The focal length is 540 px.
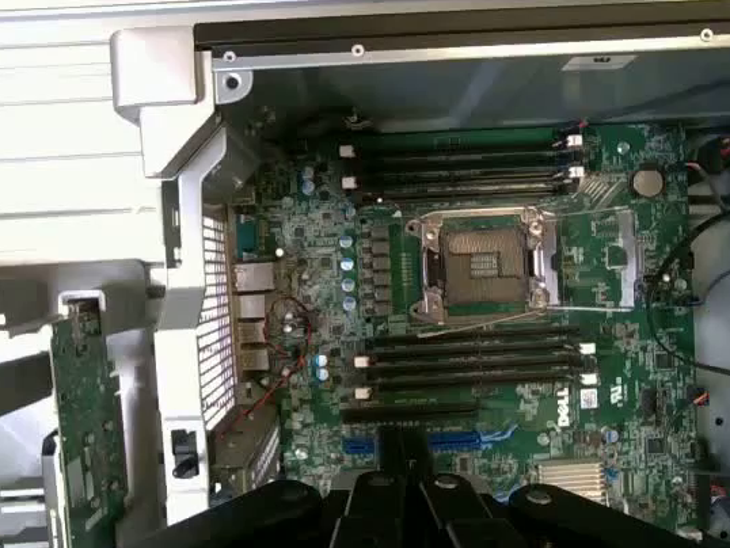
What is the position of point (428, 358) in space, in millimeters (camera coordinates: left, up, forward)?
(-42, -57, 359)

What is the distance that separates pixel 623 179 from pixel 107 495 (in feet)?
1.311

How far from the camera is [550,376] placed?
0.359 metres

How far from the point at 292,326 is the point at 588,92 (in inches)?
8.78

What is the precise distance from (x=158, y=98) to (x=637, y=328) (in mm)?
325

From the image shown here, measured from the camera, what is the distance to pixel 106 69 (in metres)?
0.375

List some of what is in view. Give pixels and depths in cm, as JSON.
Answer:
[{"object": "CPU socket", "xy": [485, 263], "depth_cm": 36.0}, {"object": "motherboard", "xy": [334, 266], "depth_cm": 36.0}]

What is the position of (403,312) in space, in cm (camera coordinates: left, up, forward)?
(-2.6, -2.6, 36.1)

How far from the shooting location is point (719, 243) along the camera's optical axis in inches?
14.28

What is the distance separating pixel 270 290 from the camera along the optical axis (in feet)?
1.134

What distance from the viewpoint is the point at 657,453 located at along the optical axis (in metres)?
0.363

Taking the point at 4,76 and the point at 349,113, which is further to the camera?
the point at 4,76

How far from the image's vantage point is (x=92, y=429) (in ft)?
1.064

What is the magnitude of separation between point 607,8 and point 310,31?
0.121 metres

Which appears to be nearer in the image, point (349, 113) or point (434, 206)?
point (349, 113)

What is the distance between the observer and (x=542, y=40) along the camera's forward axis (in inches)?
8.54

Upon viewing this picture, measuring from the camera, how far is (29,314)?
36.2cm
